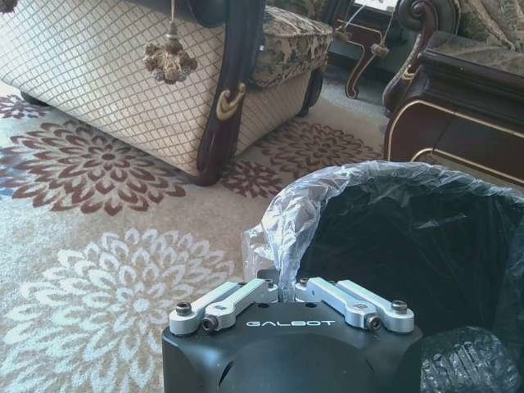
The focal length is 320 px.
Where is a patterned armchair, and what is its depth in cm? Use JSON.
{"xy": [74, 53], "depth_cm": 92.5}
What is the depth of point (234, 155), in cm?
107.7
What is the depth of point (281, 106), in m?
1.264
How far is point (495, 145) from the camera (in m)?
0.700
